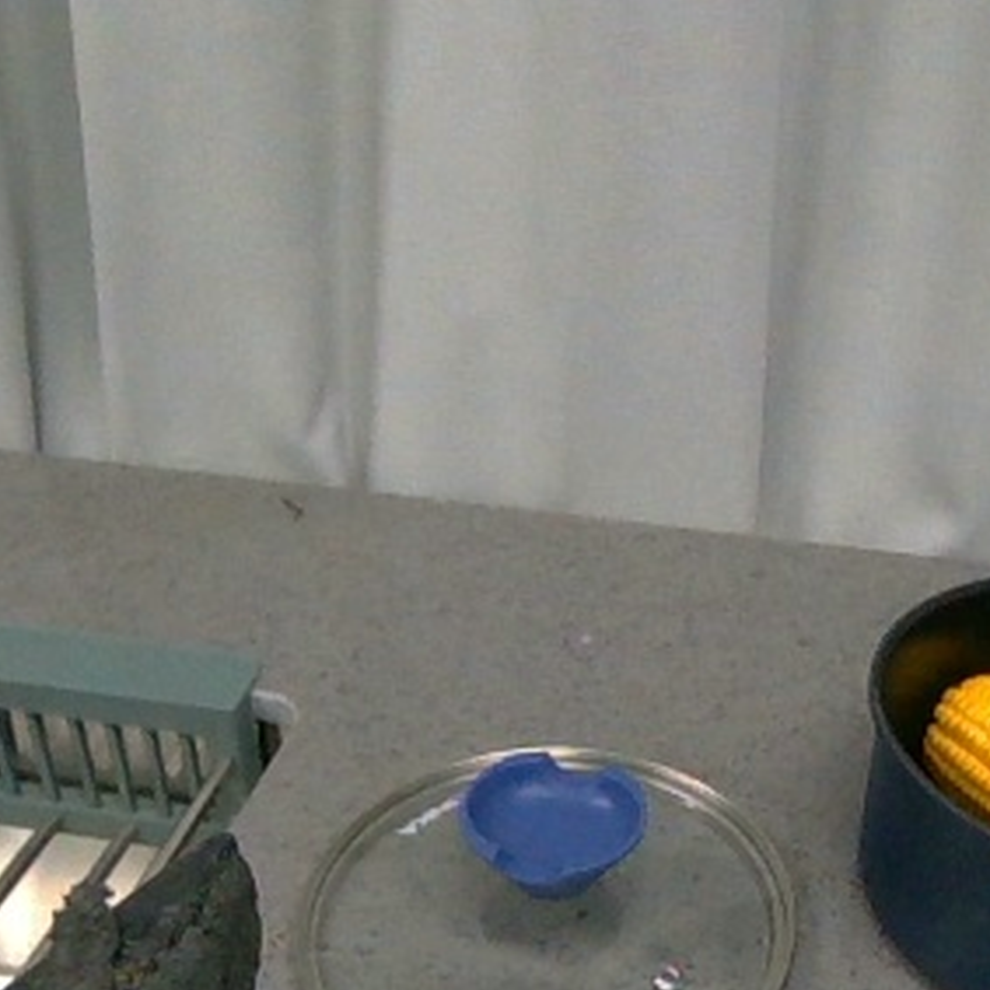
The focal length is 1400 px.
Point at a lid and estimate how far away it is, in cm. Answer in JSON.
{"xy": [547, 935], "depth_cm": 47.9}
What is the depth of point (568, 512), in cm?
72.6
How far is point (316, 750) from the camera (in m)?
0.562
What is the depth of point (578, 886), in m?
0.438
